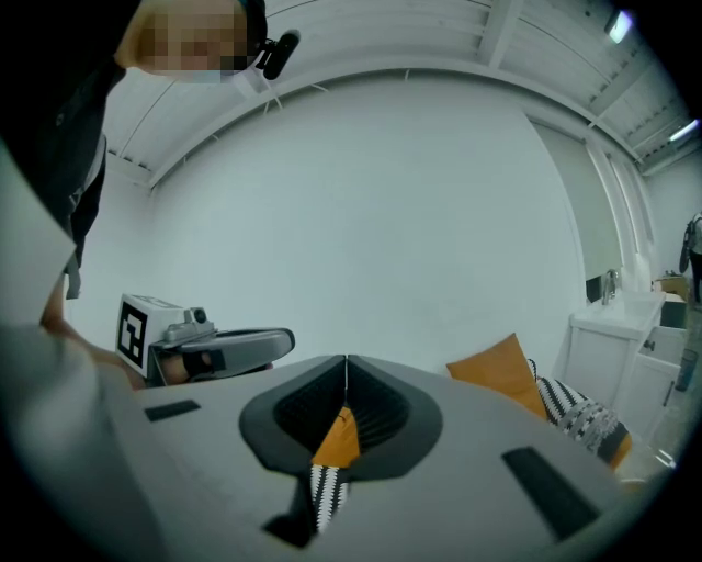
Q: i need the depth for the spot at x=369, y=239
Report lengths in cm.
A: That's 79.6cm.
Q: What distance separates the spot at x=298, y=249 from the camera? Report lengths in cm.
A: I'd estimate 86.2cm.
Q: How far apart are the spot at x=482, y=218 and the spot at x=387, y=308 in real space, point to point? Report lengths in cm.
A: My estimate is 67.5cm.
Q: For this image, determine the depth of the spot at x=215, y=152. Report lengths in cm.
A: The spot at x=215, y=152 sits about 109.2cm away.
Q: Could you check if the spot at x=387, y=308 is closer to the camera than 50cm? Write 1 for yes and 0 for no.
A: 0
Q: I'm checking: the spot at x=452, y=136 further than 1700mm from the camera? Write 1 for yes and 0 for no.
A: 0
